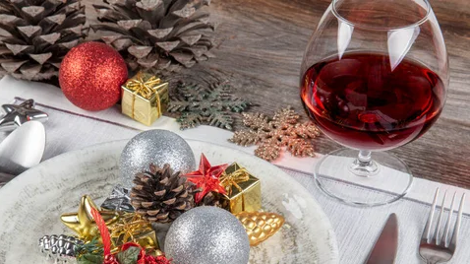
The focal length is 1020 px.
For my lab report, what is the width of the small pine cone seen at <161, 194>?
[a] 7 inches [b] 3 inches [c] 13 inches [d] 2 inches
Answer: d
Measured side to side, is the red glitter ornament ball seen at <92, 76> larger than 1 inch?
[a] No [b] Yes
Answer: b
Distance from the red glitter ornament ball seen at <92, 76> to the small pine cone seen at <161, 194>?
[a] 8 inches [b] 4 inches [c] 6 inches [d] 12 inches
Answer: a
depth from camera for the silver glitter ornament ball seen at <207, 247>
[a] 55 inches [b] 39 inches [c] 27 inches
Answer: c
